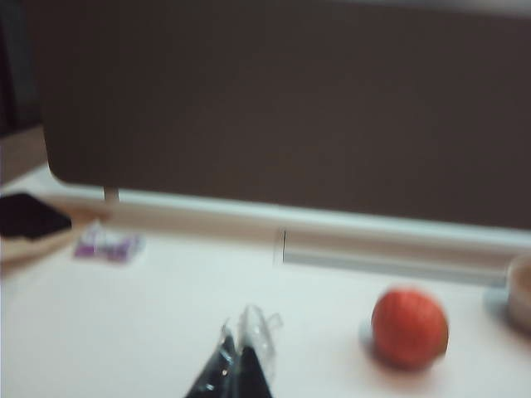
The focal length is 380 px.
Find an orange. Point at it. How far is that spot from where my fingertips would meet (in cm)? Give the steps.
Where the fingertips would meet: pixel (235, 350), depth ≈ 9.5 cm
Orange: pixel (409, 327), depth ≈ 35.5 cm
Ahead = object depth - fingertip depth = 35.5 - 9.5 = 26.0 cm
Right of the fingertips ≈ 13.8 cm
Down from the fingertips ≈ 8.1 cm
Straight-line distance = sqrt(ahead^2 + right^2 + down^2) = sqrt(26.0^2 + 13.8^2 + 8.1^2) = 30.5 cm
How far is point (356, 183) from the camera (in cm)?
62.9
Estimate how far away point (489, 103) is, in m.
0.548
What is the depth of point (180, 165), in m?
0.641
